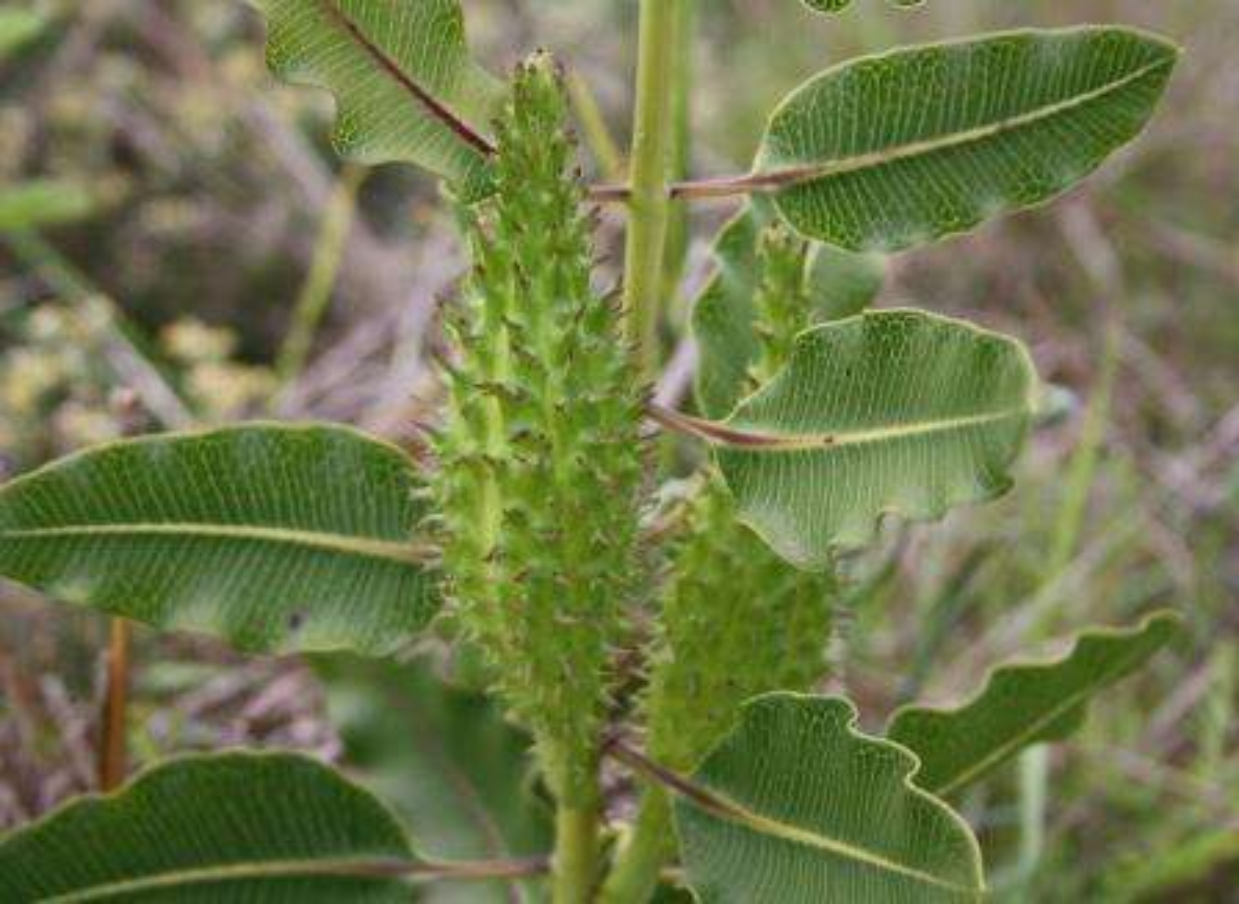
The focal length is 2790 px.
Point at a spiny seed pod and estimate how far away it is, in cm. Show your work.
Pixel: (543, 443)
Edge pixels: (526, 67), (560, 797)
Size in pixels = √((560 - 526)² + (797 - 67)²) = 731 px
Physical size ≈ 11.0 cm
Distance from the camera = focal length × physical size / size in pixels = 2790 × 11.0 / 731 = 42.0 cm
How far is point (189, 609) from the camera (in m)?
0.45
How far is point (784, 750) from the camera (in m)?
0.44
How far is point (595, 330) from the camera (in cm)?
41.7
